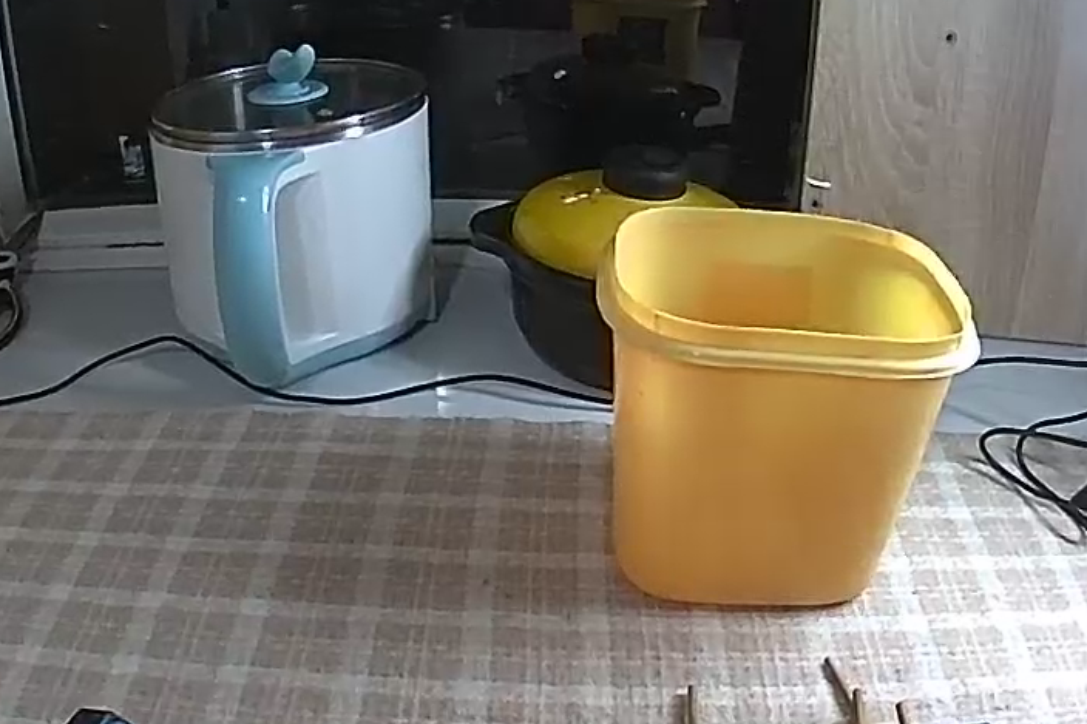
Pushing the white-blue kettle leftward: does that bring it nearer the image centre?
=> no
If someone accidentally deleted half the image and the white-blue kettle vanished, which half went, right or left?
=> left
Turn this picture through a half turn: is the yellow tub seen at <777, 411> then on the left or right of it?
=> left
